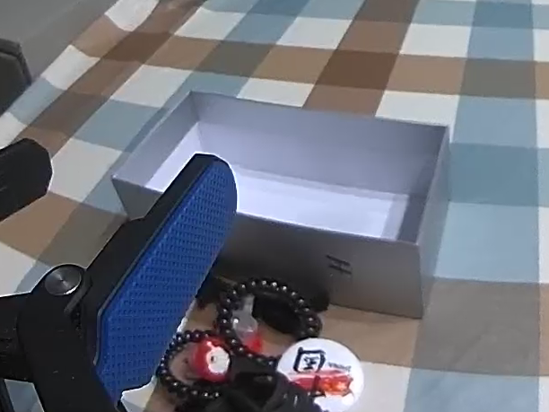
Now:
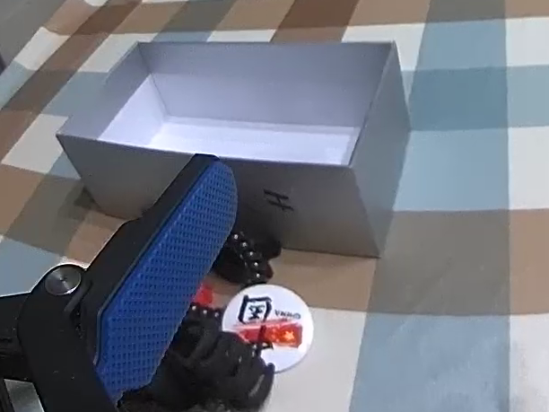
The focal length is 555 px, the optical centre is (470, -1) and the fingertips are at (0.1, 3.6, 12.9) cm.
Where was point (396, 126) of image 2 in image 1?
[439, 199]
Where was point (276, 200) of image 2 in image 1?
[337, 265]
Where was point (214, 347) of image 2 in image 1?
[282, 397]
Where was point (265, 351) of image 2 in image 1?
[318, 398]
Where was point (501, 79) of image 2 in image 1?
[532, 159]
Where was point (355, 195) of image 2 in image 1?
[415, 269]
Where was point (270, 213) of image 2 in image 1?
[328, 274]
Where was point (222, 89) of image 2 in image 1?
[270, 144]
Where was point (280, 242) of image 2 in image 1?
[329, 298]
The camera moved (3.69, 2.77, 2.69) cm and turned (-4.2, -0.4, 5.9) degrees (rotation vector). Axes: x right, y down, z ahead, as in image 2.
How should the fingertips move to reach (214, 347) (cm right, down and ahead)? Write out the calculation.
Match in image 1: (282, 397)
Lens distortion: too large to triangulate
Estimated depth ≈ 16.0 cm
Right of the camera ≈ -9.6 cm
Down from the camera ≈ 13.0 cm
Offset = (right, down, depth) - fingertips = (-9.6, 13.0, 16.0) - (0.1, 3.6, 12.9) = (-9.7, 9.4, 3.1) cm
Between the fingers? no
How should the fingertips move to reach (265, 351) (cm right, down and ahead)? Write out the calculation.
Match in image 1: (318, 398)
Lens distortion: too large to triangulate
Estimated depth ≈ 19.0 cm
Right of the camera ≈ -8.8 cm
Down from the camera ≈ 15.0 cm
Offset = (right, down, depth) - fingertips = (-8.8, 15.0, 19.0) - (0.1, 3.6, 12.9) = (-8.9, 11.4, 6.1) cm
Between the fingers? no
